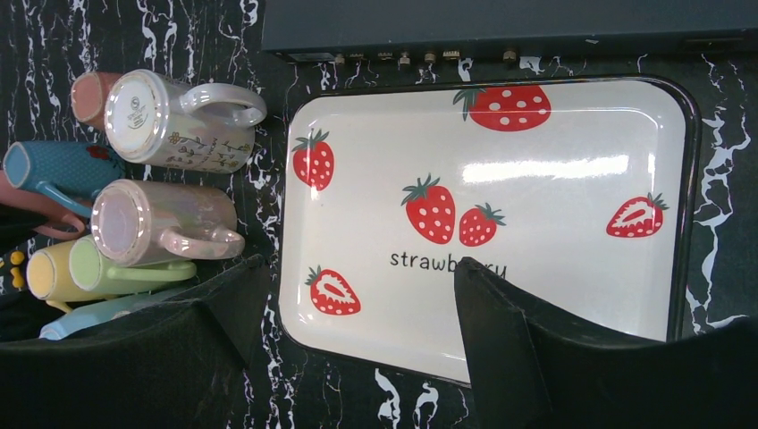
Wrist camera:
Operator: Is the strawberry tray near (554, 268) positioned to the left or right of the gripper in this frame?
Robot: Right
Operator: what sideways move puts the gripper in line with the dark box near (501, 22)? Answer in inches.
Robot: 4.1 in to the right
